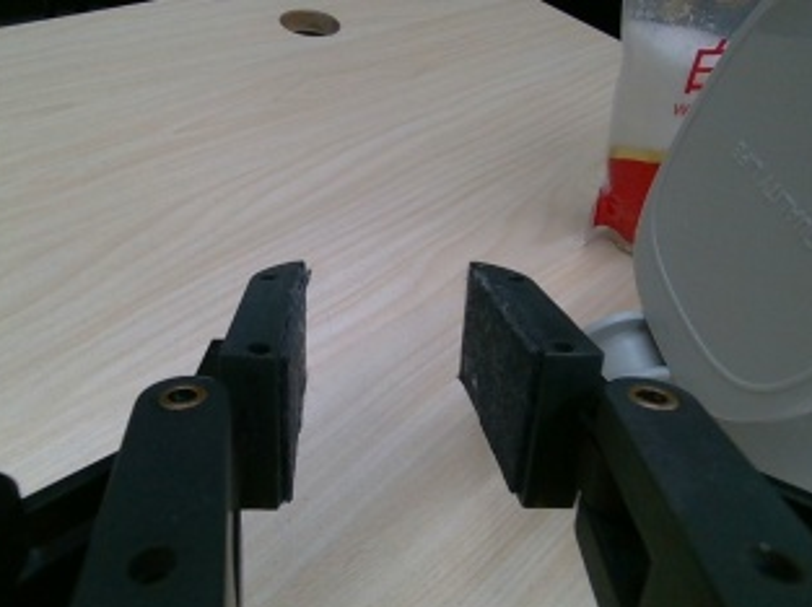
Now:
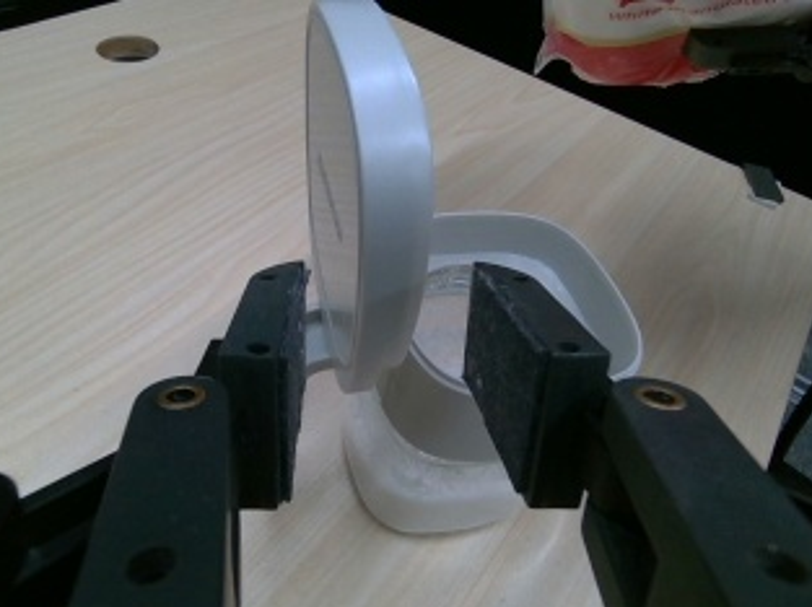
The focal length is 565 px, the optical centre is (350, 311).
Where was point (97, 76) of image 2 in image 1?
[282, 47]
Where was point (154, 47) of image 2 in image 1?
[334, 24]
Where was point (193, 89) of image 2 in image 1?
[377, 69]
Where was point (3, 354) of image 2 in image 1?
[213, 315]
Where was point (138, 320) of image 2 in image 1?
[343, 299]
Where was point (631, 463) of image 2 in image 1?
on the gripper
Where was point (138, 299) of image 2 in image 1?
[342, 277]
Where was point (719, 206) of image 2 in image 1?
out of view
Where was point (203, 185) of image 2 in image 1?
[396, 168]
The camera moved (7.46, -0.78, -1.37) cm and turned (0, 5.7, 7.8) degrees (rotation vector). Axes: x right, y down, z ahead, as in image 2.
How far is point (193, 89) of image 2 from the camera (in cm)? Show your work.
Same point in image 1: (377, 69)
Lens distortion: small
With the camera's turn undone = (377, 69) rotated by (0, -5.7, -7.8) degrees = (288, 71)
Shift in x = 288 − 193 = 95 px
Pixels from centre = 288 − 350 = -62 px
Depth = (focal length × move right − pixels from centre × move ahead) / shift = (565 × 7.46 − (-62) × (-1.37)) / 95 = (4214.9 − 84.94) / 95 = 4129.96 / 95 = 43.5 cm
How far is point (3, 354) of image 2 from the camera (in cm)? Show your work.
Same point in image 1: (213, 315)
Lens distortion: small
With the camera's turn undone = (213, 315) rotated by (0, -5.7, -7.8) degrees = (154, 338)
Shift in x = 154 − 3 = 151 px
Pixels from centre = 154 − 350 = -196 px
Depth = (focal length × move right − pixels from centre × move ahead) / shift = (565 × 7.46 − (-196) × (-1.37)) / 151 = (4214.9 − 268.52) / 151 = 3946.38 / 151 = 26.1 cm
